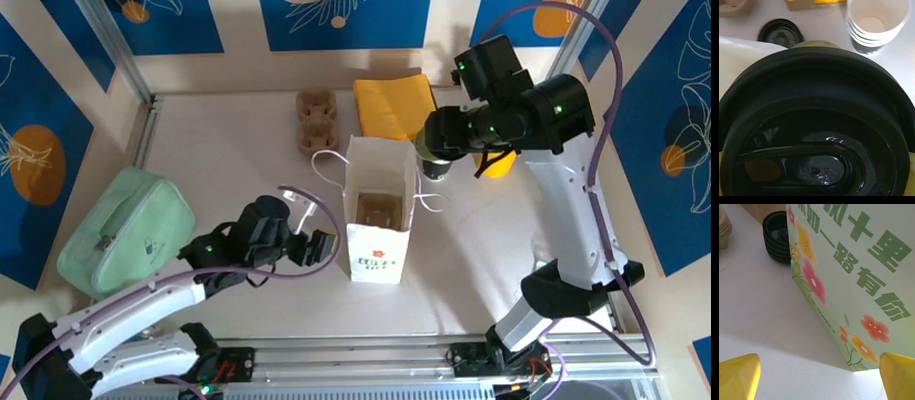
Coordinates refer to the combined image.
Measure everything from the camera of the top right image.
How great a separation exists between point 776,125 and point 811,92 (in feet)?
0.057

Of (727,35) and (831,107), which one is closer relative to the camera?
(831,107)

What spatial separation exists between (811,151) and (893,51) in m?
0.428

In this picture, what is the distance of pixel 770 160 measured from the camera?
7.9 centimetres

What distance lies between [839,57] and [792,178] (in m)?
0.048

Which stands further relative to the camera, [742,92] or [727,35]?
[727,35]

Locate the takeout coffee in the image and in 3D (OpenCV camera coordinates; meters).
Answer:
(814,120), at (-0.001, 0.007, 0.072)

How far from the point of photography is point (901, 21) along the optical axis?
30.7 centimetres

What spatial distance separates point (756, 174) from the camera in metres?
0.082

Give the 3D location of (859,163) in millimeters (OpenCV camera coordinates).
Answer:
(15, 23, 78)

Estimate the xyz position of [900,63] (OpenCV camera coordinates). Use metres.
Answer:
(0.173, -0.072, 0.451)

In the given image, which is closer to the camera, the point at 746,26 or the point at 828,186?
the point at 828,186

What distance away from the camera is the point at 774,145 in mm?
76

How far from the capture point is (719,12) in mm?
438

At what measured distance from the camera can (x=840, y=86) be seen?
7.1 centimetres

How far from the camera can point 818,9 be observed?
1.575 ft

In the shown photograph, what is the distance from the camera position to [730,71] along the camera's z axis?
12.04 inches

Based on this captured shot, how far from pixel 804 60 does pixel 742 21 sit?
491mm
